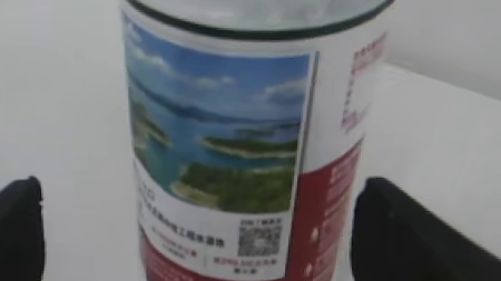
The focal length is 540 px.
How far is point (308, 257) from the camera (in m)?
0.14
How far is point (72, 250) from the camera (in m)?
0.21
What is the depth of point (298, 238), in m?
0.13
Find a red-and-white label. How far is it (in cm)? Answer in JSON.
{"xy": [248, 126], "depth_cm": 11.3}
